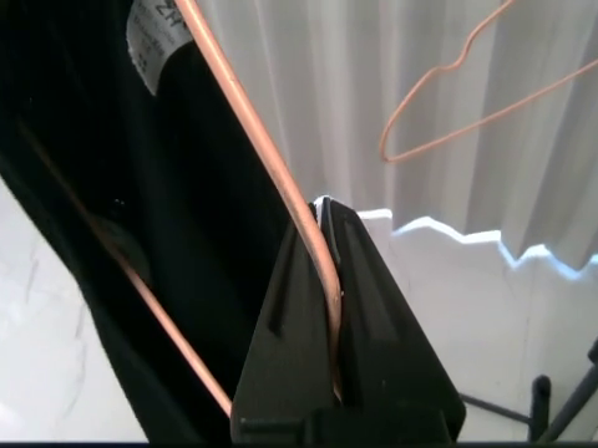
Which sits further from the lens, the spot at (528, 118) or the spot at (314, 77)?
The spot at (314, 77)
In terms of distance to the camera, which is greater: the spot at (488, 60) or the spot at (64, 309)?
The spot at (64, 309)
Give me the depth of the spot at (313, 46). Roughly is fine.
120 cm
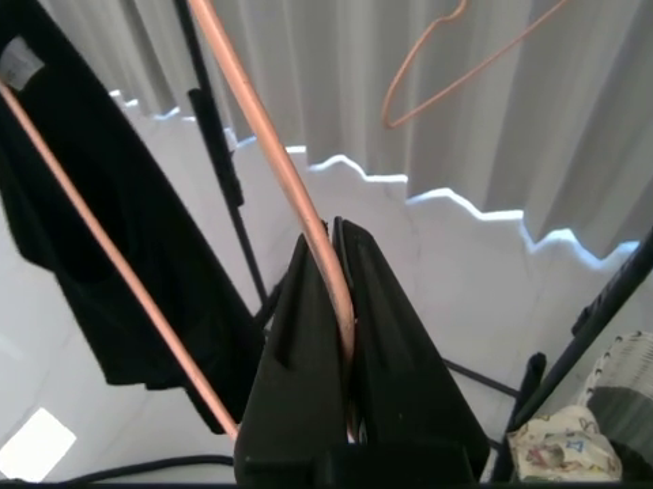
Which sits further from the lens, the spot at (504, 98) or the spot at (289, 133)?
The spot at (289, 133)
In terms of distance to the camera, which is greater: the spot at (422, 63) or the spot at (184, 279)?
The spot at (422, 63)
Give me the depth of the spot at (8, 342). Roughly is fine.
129 cm
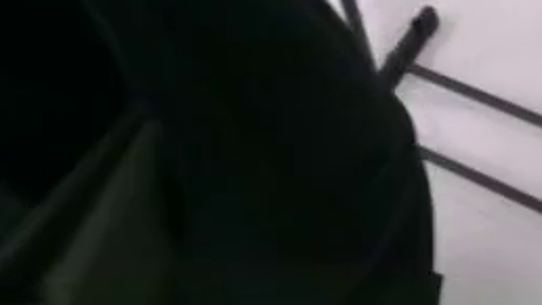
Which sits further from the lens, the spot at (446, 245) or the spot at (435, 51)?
The spot at (435, 51)
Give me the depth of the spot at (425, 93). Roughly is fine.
118 cm
